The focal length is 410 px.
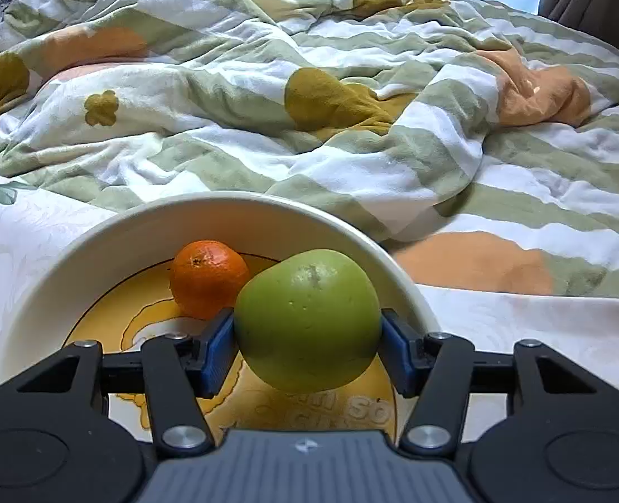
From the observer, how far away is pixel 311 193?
0.403 meters

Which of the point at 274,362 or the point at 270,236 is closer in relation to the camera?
the point at 274,362

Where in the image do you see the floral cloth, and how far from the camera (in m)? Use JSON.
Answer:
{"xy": [578, 349], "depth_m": 0.179}

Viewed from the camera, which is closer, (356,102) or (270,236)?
(270,236)

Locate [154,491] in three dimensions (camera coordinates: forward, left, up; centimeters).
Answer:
(4.6, 2.0, -3.3)

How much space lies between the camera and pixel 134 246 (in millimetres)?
191

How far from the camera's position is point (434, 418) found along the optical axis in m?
0.065

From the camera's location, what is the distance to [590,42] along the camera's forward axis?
72.1 centimetres

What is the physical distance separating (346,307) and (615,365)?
0.539 ft

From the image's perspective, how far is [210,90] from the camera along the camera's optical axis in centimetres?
54.9

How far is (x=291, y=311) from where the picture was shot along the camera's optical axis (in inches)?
4.53

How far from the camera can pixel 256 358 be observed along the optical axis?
0.121m

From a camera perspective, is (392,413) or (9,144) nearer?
(392,413)

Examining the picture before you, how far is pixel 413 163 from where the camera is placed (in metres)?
0.406

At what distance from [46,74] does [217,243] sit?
75.0cm

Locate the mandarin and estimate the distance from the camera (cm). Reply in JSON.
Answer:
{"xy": [208, 278], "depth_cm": 16.9}

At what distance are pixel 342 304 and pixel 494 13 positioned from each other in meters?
0.943

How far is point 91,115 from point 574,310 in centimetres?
63.6

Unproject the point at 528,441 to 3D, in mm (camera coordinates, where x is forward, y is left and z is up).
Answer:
(53, -34, -30)

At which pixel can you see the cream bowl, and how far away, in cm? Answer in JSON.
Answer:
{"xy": [210, 210], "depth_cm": 19.2}

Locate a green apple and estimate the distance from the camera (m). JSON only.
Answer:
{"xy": [308, 319], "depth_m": 0.114}
